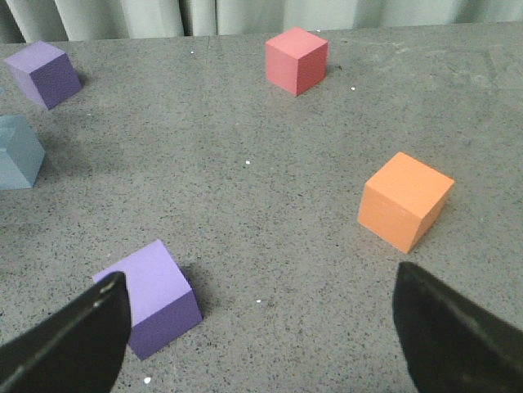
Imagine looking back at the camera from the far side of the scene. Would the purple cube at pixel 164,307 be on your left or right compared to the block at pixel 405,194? right
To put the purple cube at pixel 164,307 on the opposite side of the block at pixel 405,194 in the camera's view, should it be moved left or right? right
